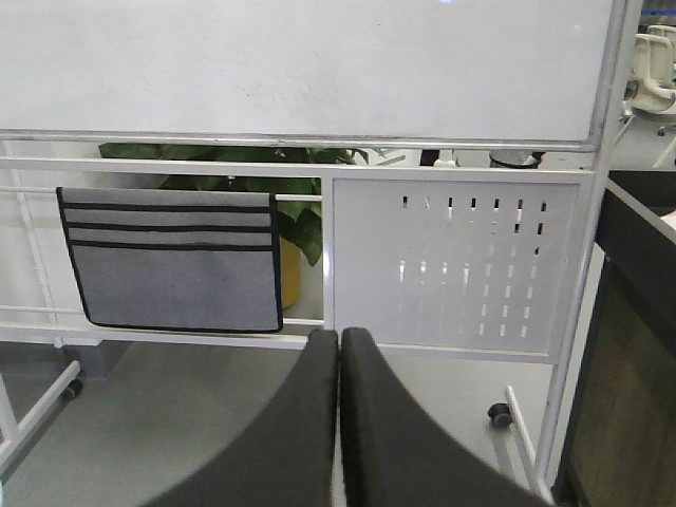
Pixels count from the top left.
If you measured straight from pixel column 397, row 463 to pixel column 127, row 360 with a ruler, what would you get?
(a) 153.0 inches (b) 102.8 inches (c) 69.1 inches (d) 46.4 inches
c
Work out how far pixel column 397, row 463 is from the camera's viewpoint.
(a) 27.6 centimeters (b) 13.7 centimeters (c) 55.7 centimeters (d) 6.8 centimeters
d
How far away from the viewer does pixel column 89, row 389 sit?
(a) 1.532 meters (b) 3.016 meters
a
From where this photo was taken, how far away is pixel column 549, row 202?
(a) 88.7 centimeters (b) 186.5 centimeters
a
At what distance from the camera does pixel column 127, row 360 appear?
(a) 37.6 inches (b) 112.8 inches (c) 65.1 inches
c
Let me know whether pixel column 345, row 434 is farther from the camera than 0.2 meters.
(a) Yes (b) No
b
